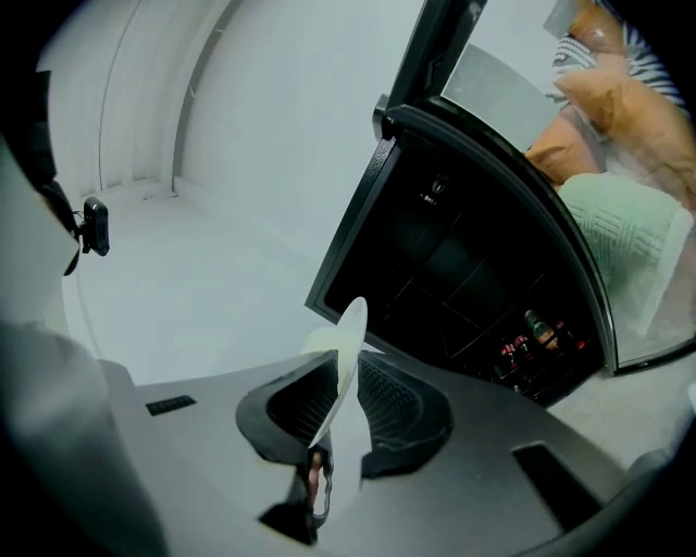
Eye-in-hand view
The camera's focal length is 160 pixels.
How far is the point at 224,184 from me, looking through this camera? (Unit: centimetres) Roughly 78.1cm
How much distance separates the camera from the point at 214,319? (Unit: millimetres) Roughly 477mm
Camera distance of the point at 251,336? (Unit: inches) Roughly 19.7in
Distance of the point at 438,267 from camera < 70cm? Yes
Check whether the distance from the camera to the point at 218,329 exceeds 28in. No
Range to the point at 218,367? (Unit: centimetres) Roughly 37.8cm
